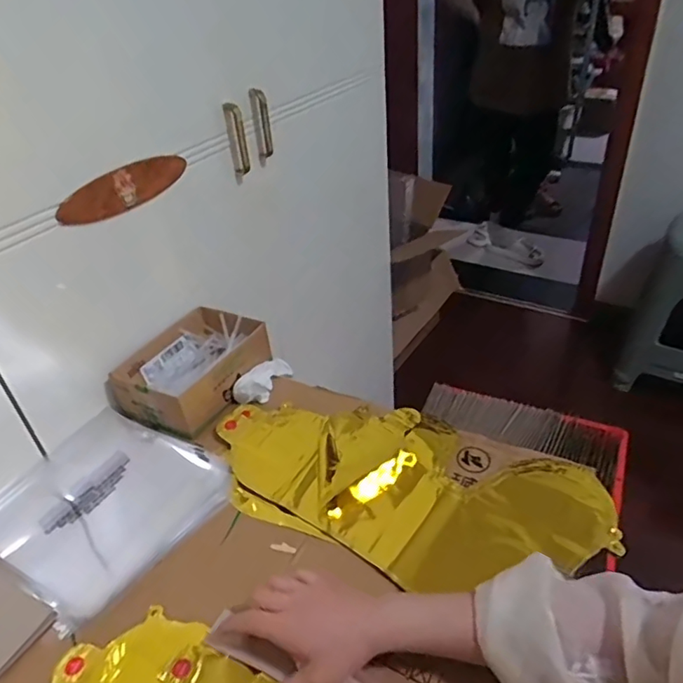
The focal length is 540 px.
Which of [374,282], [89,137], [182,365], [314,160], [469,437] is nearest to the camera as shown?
[469,437]

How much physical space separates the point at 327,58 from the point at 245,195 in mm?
416

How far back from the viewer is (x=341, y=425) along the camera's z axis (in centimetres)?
68.6

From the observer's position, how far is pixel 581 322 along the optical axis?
231.0 cm

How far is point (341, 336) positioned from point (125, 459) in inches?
44.40

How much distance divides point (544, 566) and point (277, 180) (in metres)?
1.132

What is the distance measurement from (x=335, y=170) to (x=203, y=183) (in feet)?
1.127

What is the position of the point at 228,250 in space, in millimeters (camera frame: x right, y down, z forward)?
(-320, -258, 1539)

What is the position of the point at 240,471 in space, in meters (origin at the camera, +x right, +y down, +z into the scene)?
(-0.118, 0.153, 0.638)

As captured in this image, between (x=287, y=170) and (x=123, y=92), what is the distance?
1.546 ft

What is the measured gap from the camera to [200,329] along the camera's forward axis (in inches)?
32.89

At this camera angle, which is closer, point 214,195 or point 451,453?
point 451,453

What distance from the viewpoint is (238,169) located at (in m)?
0.847

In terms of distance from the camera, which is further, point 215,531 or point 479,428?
point 479,428

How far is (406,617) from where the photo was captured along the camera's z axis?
0.448m

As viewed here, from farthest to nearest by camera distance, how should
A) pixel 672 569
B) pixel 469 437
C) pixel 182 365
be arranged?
pixel 672 569
pixel 182 365
pixel 469 437

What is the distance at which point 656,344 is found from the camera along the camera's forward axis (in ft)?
6.548

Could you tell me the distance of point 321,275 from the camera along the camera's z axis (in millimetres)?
1595

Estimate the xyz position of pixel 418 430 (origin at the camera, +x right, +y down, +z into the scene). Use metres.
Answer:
(0.097, 0.112, 0.676)

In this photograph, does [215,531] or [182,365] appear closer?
[215,531]

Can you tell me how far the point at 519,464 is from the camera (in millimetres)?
627

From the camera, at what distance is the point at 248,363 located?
2.506ft

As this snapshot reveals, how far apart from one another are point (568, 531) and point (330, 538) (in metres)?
0.245
